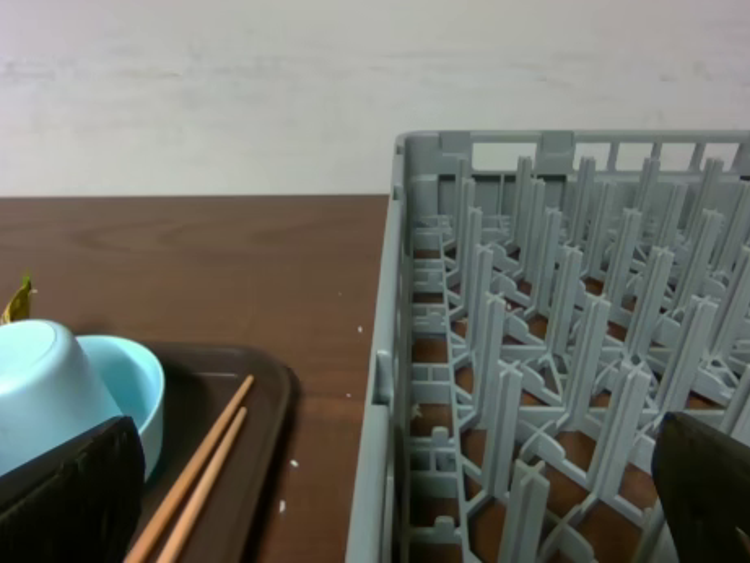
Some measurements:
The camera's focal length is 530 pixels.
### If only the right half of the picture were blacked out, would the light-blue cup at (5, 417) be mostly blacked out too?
no

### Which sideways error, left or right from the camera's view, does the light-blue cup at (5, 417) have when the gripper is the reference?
left

